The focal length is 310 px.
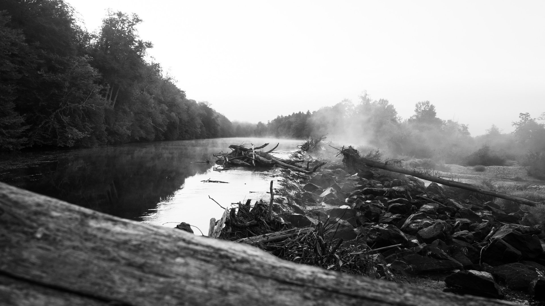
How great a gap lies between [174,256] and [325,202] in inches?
381

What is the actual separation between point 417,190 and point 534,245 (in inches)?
239

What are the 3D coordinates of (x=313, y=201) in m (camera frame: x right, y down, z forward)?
(1.41, 1.67, 10.58)

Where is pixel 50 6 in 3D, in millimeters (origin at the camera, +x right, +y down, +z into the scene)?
(-14808, -9824, 20531)

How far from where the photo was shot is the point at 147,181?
1222cm

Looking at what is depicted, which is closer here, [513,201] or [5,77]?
[513,201]

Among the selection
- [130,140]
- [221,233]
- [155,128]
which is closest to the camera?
[221,233]

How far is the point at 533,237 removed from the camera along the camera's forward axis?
633 cm

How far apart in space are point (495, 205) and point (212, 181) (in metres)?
10.6

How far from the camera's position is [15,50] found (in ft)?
53.9

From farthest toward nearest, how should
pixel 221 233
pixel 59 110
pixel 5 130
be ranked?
pixel 59 110, pixel 5 130, pixel 221 233

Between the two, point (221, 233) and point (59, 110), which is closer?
point (221, 233)

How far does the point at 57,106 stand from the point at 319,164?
1748cm

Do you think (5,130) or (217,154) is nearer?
(5,130)

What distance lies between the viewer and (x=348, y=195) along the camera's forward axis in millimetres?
11484

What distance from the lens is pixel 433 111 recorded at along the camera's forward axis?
62.1m

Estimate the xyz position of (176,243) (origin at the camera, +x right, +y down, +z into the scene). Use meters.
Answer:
(-0.34, 0.32, 1.09)

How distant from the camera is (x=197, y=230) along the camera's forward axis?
21.3 feet

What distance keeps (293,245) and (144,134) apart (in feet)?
125

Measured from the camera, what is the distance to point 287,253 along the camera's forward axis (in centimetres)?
369

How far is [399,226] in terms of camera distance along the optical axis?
25.1ft

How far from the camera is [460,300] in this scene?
1.05 meters

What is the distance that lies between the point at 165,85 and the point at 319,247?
2146 inches
